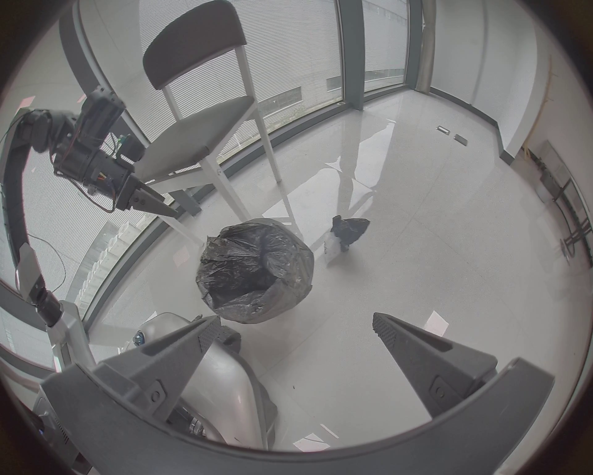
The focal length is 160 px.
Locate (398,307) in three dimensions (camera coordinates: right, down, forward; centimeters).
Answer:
(33.7, 23.1, 44.4)

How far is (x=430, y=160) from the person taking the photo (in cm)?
71.8

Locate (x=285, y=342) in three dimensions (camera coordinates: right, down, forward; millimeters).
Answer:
(-36, 339, 460)

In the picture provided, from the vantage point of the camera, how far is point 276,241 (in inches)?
13.71

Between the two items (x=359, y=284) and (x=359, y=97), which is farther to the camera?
(x=359, y=97)

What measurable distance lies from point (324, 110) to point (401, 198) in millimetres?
938

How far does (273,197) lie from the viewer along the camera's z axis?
2.478 feet

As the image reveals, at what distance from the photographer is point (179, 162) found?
0.828 ft

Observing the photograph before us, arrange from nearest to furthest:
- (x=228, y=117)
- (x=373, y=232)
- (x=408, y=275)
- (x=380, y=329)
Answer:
(x=380, y=329) < (x=228, y=117) < (x=408, y=275) < (x=373, y=232)

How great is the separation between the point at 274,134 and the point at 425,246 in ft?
3.44

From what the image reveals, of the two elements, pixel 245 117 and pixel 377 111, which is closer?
pixel 245 117

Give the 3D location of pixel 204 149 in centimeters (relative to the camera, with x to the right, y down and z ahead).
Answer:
(-17.0, -16.2, 24.9)

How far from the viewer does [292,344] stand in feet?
1.49

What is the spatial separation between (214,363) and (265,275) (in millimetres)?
226

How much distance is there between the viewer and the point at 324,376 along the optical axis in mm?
390

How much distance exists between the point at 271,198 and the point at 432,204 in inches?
30.26

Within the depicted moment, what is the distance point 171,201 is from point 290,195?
717 mm

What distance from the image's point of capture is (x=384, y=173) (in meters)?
0.72

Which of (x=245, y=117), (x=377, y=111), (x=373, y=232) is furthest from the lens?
(x=377, y=111)

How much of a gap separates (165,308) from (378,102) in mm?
2265

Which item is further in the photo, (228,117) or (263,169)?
(263,169)

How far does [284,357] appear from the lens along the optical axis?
43.6cm

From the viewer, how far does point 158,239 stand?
77.1 cm
